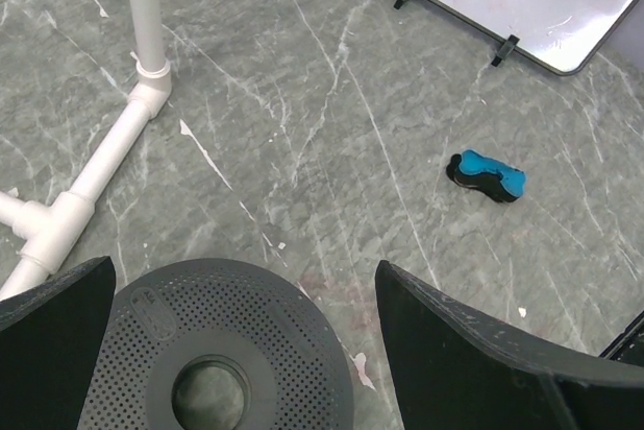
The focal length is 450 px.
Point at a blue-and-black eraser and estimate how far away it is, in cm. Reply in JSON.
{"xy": [477, 172], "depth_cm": 47.6}
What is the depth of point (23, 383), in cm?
9.3
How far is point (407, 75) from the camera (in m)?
0.560
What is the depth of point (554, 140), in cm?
54.4
